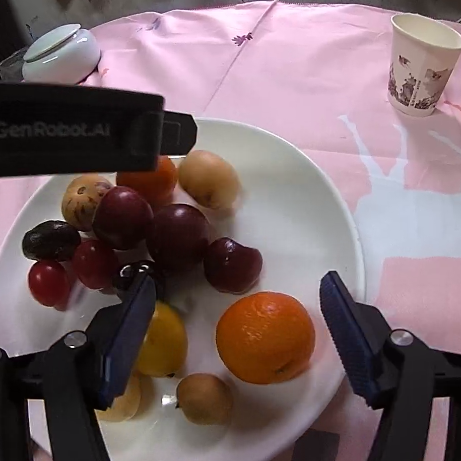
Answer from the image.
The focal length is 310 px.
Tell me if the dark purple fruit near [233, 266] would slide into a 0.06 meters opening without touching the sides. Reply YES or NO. YES
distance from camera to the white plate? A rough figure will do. approximately 0.20 meters
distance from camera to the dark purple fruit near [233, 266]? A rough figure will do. approximately 0.17 meters
